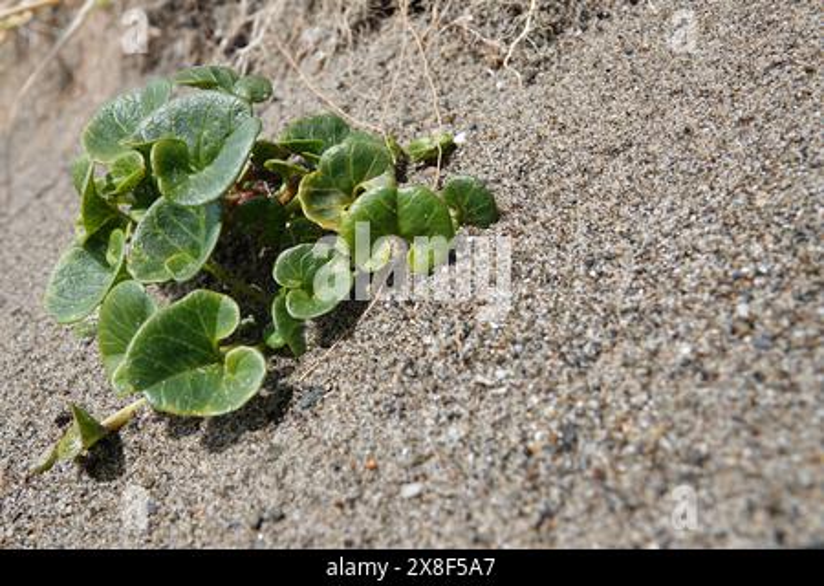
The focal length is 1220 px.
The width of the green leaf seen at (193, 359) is 3.7 cm.
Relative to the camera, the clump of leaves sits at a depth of 33.8 cm.
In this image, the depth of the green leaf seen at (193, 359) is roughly 33.4 cm.
